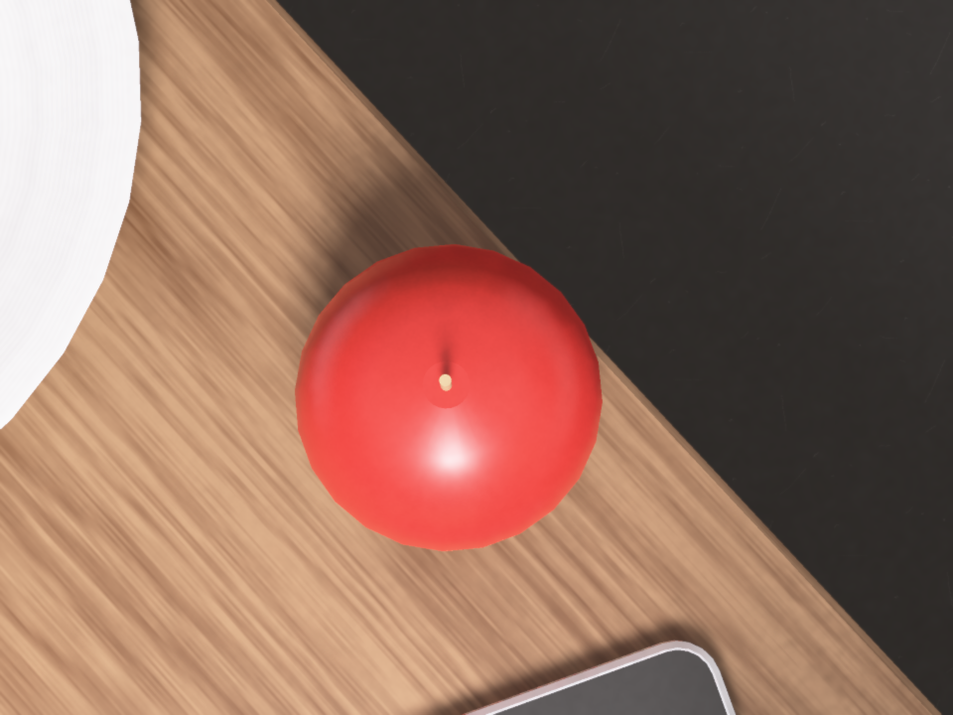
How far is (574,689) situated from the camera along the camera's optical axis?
0.451 meters

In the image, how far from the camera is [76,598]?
462 mm

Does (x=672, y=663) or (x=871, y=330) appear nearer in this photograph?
(x=672, y=663)

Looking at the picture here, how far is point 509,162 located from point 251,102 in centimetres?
92.6

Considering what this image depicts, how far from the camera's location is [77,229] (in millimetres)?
452

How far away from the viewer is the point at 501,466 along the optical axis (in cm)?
40.6

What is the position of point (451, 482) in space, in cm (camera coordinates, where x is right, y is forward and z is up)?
(-0.5, 40.5, -2.7)

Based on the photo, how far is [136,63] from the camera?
45.3 centimetres

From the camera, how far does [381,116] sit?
18.76 inches

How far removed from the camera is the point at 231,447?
0.466m

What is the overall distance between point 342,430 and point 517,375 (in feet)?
0.131

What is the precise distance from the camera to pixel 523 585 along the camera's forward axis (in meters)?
0.462

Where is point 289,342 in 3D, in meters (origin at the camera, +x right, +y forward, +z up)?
(-0.047, 0.469, 0.004)

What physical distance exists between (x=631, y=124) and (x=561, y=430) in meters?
1.008

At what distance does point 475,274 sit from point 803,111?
1.026 metres

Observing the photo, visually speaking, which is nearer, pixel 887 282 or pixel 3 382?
pixel 3 382

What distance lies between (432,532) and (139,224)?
118mm

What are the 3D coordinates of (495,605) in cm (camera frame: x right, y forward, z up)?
(0.5, 46.2, -6.1)

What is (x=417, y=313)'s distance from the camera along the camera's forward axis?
1.336 ft

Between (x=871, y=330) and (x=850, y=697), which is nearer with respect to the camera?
(x=850, y=697)

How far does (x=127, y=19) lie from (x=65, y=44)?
1.9 cm
